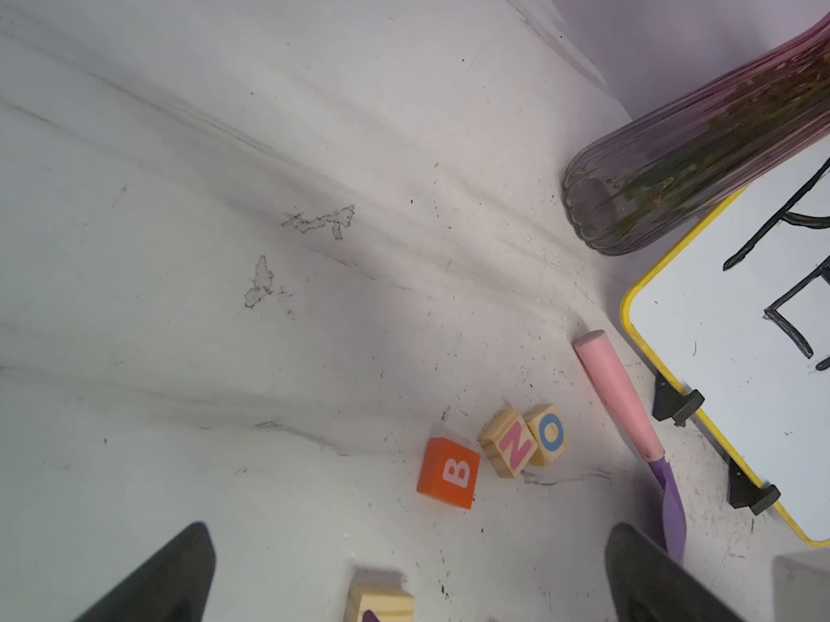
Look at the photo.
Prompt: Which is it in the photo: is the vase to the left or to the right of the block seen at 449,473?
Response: Right.

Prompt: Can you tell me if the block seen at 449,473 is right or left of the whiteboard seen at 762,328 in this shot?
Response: Left.

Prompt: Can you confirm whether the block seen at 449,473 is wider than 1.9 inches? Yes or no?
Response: No.

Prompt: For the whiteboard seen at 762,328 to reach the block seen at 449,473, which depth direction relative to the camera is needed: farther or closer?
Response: Closer.

